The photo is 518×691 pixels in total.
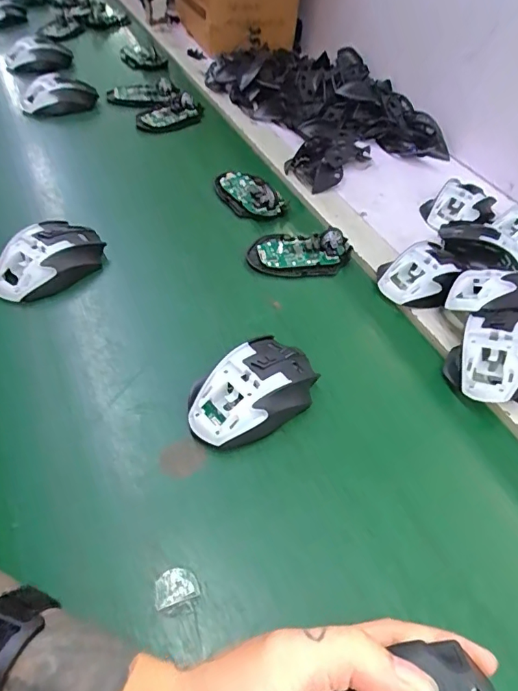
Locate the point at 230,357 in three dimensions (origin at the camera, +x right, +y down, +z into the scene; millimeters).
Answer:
(-23, 10, 384)

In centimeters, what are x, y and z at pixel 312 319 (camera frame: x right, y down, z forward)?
(5.5, -2.7, 47.9)

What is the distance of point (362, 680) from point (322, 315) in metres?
0.347

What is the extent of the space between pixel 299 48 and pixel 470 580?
1027mm

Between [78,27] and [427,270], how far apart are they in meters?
0.975

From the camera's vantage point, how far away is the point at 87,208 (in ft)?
1.893

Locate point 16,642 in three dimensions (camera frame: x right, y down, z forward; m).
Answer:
(-0.107, 0.131, 0.207)

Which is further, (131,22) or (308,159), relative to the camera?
(131,22)

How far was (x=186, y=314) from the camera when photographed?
1.499 feet

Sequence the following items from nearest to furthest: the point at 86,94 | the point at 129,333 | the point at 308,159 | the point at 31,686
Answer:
1. the point at 31,686
2. the point at 129,333
3. the point at 308,159
4. the point at 86,94

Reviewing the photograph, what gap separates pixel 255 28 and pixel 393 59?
288 millimetres

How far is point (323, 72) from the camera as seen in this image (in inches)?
31.53

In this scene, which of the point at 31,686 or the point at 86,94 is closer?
the point at 31,686

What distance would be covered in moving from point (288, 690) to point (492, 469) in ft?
0.951

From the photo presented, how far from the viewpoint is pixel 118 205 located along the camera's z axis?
1.910ft

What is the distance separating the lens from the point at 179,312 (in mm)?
459

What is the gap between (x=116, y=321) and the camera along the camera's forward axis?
0.443 m

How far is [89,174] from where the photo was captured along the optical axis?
0.589m

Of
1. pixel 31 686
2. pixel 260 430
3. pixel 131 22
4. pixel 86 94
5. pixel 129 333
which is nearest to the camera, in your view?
pixel 31 686

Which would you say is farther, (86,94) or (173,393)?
(86,94)

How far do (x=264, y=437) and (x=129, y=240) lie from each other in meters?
0.304

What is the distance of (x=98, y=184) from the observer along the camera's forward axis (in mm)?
579

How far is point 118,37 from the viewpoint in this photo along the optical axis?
1088 millimetres
